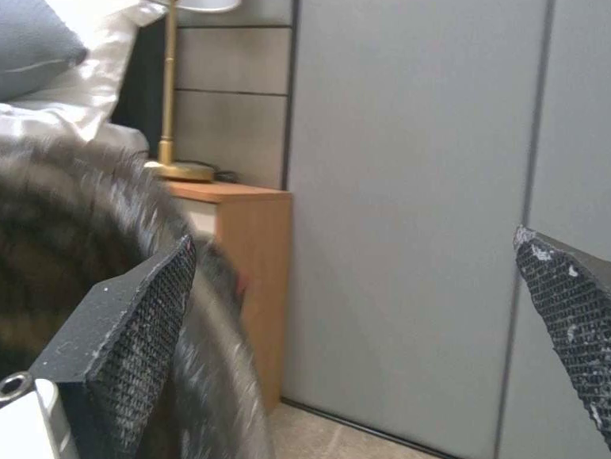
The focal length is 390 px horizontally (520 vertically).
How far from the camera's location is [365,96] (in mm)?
832

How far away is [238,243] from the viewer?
0.734m

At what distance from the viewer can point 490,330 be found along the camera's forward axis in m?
0.765

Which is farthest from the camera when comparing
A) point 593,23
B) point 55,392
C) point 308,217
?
point 308,217

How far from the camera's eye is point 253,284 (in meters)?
0.800

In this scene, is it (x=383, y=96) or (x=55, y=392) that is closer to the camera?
(x=55, y=392)

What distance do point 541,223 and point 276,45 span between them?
0.643 metres

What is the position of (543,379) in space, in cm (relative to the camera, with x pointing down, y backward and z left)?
(22.2, -73.2, -47.0)

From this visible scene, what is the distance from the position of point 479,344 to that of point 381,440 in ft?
0.897

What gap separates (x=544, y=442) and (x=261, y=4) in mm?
944

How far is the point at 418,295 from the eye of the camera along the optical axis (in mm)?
819

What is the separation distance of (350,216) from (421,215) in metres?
0.157

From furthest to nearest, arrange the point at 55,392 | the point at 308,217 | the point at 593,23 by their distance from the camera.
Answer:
the point at 308,217 > the point at 593,23 > the point at 55,392

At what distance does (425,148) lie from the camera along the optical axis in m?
0.788

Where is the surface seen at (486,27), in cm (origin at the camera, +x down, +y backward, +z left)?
(-29.1, -72.4, -34.9)

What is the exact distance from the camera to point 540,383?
0.735m

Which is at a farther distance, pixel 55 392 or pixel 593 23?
pixel 593 23

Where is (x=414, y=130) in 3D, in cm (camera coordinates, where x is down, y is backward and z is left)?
(-15.5, -79.5, -22.7)

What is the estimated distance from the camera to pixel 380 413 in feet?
2.899

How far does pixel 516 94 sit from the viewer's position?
2.339 ft

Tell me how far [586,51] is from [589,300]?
76.0 centimetres

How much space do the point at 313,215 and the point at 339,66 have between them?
256 mm
